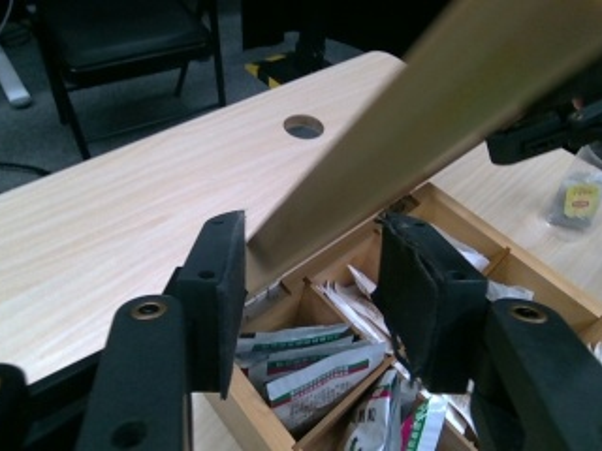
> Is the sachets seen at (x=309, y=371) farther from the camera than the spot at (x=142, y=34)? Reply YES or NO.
NO
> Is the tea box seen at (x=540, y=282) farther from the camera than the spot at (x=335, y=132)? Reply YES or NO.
NO
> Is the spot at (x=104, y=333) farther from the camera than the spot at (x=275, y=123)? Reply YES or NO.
NO
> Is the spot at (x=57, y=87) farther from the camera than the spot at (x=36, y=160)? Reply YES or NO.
NO
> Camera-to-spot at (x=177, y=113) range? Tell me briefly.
About 1.454m from the camera.
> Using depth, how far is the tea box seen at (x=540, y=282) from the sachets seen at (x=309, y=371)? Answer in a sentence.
I get 0.187m.
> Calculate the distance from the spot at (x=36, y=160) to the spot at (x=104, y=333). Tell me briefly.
roughly 1.215m
